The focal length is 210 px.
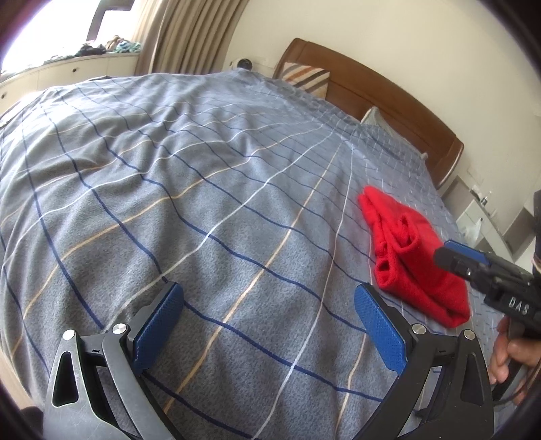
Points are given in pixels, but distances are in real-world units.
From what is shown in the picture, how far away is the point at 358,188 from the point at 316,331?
296 millimetres

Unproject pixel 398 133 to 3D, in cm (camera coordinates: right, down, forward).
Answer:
(103.9, -73.2, 131.1)

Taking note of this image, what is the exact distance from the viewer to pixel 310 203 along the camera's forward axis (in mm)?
229

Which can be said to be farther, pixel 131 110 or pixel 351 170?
pixel 351 170

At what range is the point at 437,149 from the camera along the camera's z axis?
4.050ft

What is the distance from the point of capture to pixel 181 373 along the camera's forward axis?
0.074 m

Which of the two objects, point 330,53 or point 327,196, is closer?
point 327,196

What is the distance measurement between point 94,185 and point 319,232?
8.09 inches

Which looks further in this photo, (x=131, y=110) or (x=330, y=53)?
(x=330, y=53)

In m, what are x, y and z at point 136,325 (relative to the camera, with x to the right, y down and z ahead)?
(-0.052, 0.039, 0.064)

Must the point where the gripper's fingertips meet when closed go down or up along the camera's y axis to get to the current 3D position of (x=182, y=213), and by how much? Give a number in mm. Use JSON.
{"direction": "up", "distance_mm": 44}

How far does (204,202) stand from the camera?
16.8cm

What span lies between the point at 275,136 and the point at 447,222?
0.824 meters

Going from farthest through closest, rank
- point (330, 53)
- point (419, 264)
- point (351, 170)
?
point (330, 53), point (351, 170), point (419, 264)

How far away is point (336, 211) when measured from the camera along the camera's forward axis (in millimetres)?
245

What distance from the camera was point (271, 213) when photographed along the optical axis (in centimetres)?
18.8

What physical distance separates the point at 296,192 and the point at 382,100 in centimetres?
164.1

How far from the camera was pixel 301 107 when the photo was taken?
867 millimetres

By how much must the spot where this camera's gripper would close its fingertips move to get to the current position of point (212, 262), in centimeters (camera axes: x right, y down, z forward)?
(-3.6, -1.1, 0.1)

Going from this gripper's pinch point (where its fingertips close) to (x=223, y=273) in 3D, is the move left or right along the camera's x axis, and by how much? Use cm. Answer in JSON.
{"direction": "left", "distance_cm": 2.8}

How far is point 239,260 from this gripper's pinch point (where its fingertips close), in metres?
0.023

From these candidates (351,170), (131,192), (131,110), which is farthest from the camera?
(351,170)

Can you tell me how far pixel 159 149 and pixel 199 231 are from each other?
0.117 metres

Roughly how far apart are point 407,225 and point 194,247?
224 mm

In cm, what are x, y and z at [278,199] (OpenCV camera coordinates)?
(1.1, -2.6, 20.8)

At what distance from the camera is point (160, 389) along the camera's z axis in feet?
0.210

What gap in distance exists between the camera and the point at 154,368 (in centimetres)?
7.0
